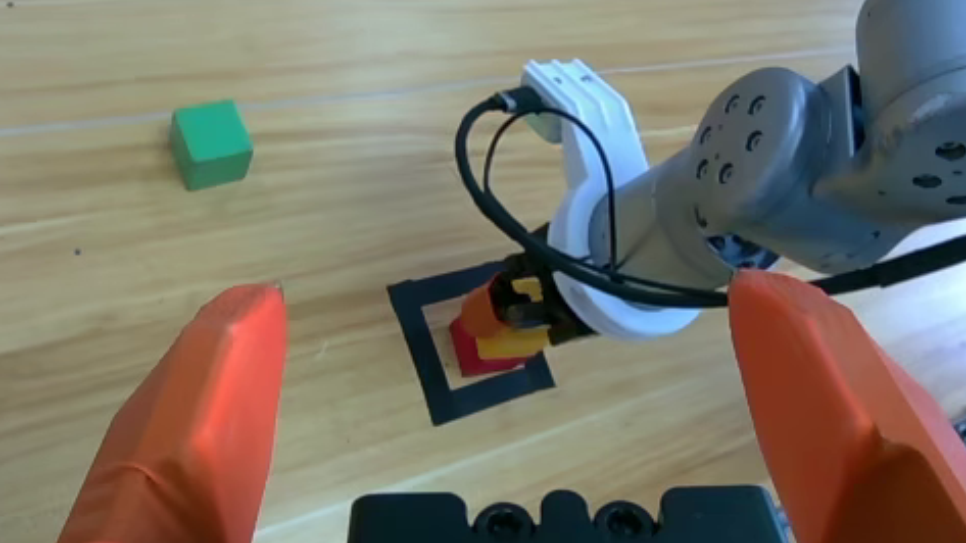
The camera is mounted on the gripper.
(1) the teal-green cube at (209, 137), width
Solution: 4.7 cm
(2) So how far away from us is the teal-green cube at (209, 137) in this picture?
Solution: 51.1 cm
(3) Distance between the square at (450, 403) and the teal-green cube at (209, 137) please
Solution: 23.6 cm
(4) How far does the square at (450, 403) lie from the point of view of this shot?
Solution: 55.0 cm
